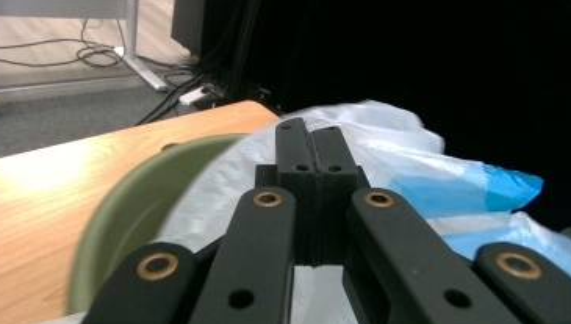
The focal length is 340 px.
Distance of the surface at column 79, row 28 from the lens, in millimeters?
2099 millimeters

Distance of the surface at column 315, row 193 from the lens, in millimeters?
87 millimeters

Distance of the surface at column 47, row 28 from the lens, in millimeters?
1992 millimeters

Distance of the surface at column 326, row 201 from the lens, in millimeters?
88 millimeters

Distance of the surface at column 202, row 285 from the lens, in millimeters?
64 millimeters

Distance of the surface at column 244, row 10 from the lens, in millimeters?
1518 millimeters

